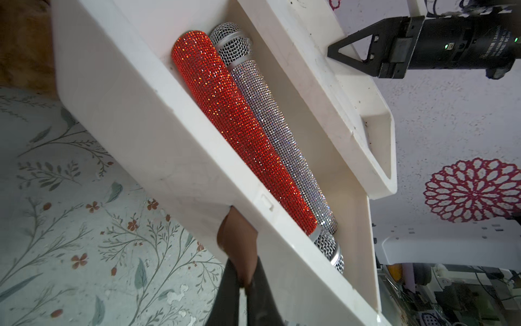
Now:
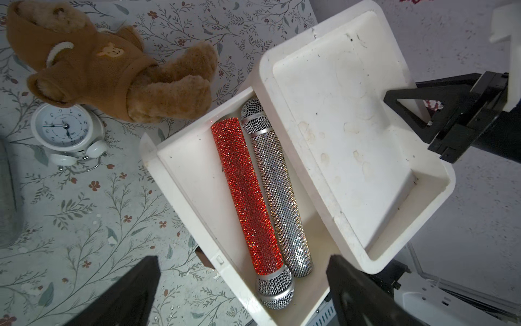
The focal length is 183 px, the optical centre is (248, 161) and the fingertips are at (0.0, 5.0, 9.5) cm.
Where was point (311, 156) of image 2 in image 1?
[317, 67]
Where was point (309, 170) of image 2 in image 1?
[318, 79]
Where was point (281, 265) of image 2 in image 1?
[316, 221]
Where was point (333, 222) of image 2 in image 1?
[352, 139]
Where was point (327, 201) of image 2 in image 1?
[342, 116]
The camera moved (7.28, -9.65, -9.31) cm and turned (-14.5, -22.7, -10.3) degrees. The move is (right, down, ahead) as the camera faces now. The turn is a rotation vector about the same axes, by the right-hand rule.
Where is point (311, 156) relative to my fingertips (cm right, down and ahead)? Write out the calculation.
Match in image 1: (317, 67)
Lens distortion: small
With the camera's turn undone = (317, 67) rotated by (14.5, 22.7, 10.3) degrees = (488, -22)
Disparity in y = -22 − 156 = -178 px
Pixels from centre = -22 − 161 = -183 px
Depth = (focal length × move down − pixels from centre × move ahead) / disparity = (183 × (-9.65) − (-183) × (-9.31)) / (-178) = (-1765.95 − 1703.73) / (-178) = -3469.68 / (-178) = 19.5 cm
Right of the camera = (x − centre x) × depth / focal length = (311 − 248) × 19.5 / 183 = 6.7 cm
Down from the camera = (y − centre y) × depth / focal length = (156 − 161) × 19.5 / 183 = -0.5 cm
Offset = (right, down, depth) − fingertips = (6.7, -0.5, 19.5) − (0.0, 5.0, 9.5) = (6.7, -5.5, 10.0) cm
Between the fingers? no
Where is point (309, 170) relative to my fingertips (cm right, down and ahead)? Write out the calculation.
Match in image 1: (318, 79)
Lens distortion: small
With the camera's turn undone = (318, 79) rotated by (14.5, 22.7, 10.3) degrees = (481, 1)
Disparity in x = 481 − 309 = 172 px
Pixels from centre = 481 − 248 = 233 px
Depth = (focal length × move right − pixels from centre × move ahead) / disparity = (183 × 7.28 − 233 × (-9.31)) / 172 = (1332.24 − (-2169.23)) / 172 = 3501.47 / 172 = 20.4 cm
Right of the camera ≈ 6.9 cm
Down from the camera ≈ 0.9 cm
Offset = (right, down, depth) − fingertips = (6.9, 0.9, 20.4) − (0.0, 5.0, 9.5) = (6.9, -4.1, 10.9) cm
Between the fingers? no
